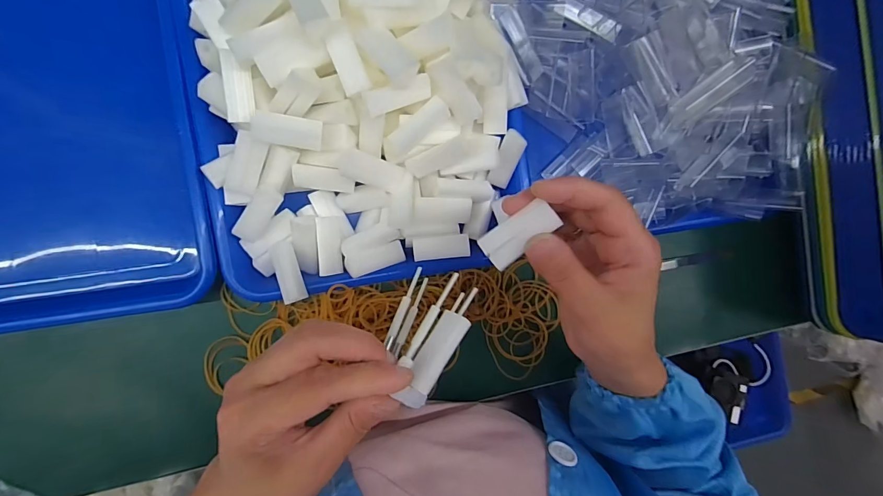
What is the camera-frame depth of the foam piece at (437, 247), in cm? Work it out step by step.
Opposite edges: (412, 250), (469, 244)
Actual size parallel to the image plane ~ 4.6 cm
Size in pixels = sqrt((469 - 412)**2 + (250 - 244)**2) = 57 px
Focal length ~ 400 px
Depth = focal length * actual size / size in pixels = 400 * 4.6 / 57 = 32.3 cm
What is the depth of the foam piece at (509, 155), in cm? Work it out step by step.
Opposite edges: (518, 132), (493, 186)
Actual size parallel to the image plane ~ 4.7 cm
Size in pixels = sqrt((518 - 493)**2 + (186 - 132)**2) = 60 px
Depth = focal length * actual size / size in pixels = 400 * 4.7 / 60 = 31.3 cm
